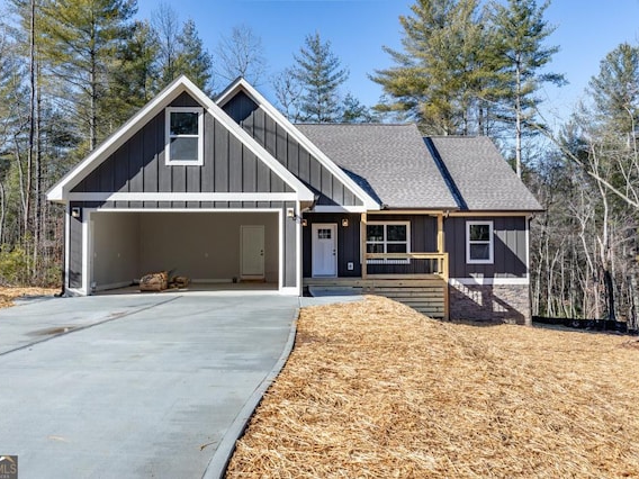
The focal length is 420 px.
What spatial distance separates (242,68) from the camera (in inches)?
991

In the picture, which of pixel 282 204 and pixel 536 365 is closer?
pixel 536 365

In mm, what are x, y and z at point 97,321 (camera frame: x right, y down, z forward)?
(-3940, 1444, 7409)

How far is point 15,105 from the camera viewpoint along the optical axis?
20.2 meters

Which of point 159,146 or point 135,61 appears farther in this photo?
point 135,61

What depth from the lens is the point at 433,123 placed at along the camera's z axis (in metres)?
24.5

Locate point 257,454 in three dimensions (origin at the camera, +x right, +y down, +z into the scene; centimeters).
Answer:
(-41, 140, 275)

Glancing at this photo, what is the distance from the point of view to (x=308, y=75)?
27365 millimetres

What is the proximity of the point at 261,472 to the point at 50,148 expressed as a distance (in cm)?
2638

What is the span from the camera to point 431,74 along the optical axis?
2360 cm

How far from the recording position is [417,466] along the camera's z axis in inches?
108

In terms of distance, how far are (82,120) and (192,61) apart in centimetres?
746

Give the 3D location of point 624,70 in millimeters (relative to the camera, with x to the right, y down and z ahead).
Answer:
(15686, -8711, 22321)

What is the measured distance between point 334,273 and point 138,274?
6.94m

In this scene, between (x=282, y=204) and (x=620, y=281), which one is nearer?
(x=282, y=204)

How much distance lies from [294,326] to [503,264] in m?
9.91

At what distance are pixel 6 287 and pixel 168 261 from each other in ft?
16.6

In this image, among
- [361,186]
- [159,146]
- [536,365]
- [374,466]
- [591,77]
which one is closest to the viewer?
[374,466]

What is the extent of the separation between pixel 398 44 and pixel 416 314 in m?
21.8

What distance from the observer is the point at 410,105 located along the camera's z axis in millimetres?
25106

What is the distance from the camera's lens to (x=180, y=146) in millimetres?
10719

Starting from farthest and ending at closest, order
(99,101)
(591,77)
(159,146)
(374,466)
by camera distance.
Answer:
(591,77), (99,101), (159,146), (374,466)

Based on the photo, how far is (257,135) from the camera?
13.4m
